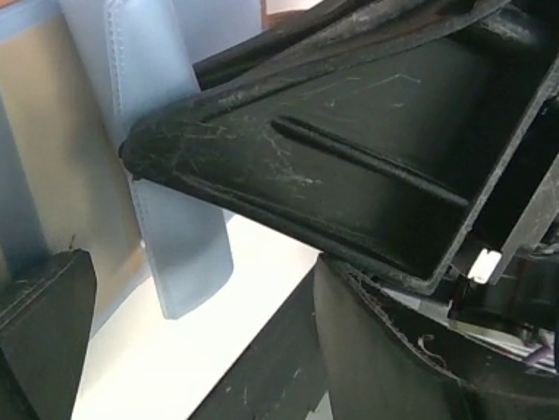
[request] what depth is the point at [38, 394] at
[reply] 4.0 in
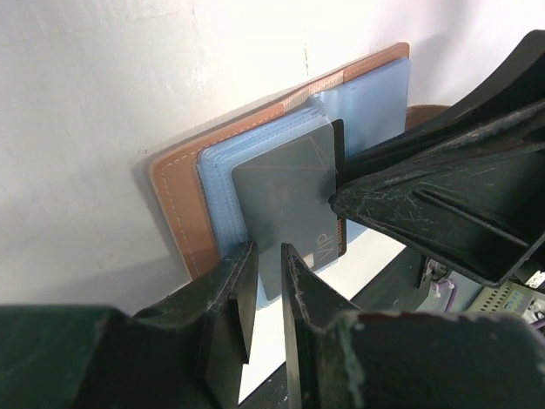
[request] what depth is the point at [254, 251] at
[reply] 5.6 in
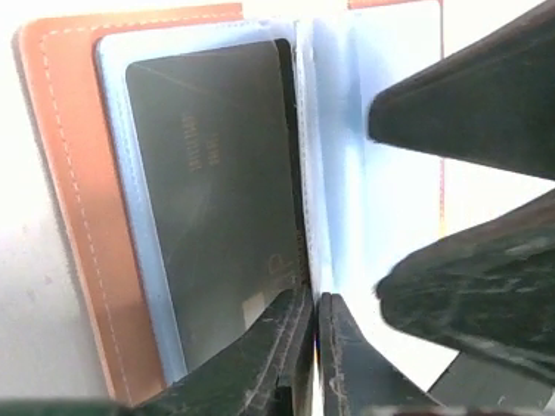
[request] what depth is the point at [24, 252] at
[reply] 5.0 in
